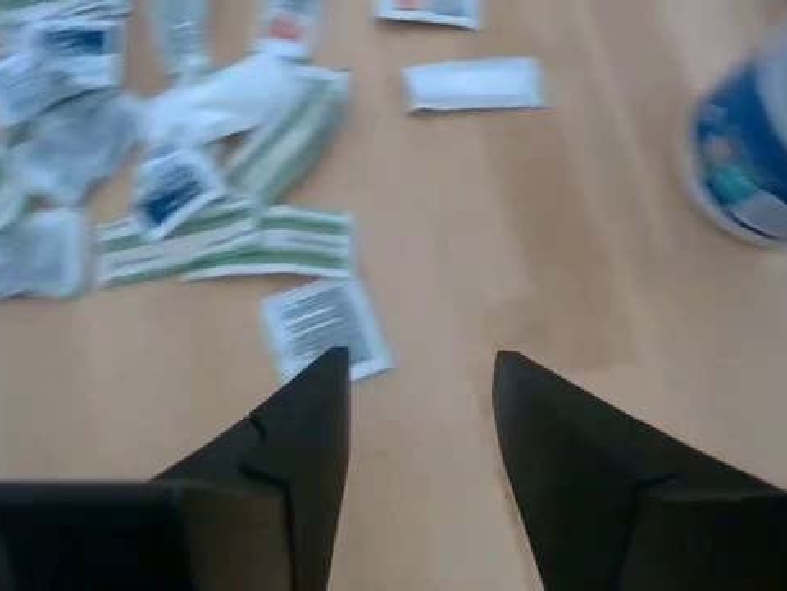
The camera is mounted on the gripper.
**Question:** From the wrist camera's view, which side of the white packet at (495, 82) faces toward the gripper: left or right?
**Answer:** left

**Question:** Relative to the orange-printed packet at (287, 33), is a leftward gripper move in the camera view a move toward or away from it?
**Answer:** toward

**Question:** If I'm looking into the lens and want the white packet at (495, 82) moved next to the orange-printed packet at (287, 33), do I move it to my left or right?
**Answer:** right

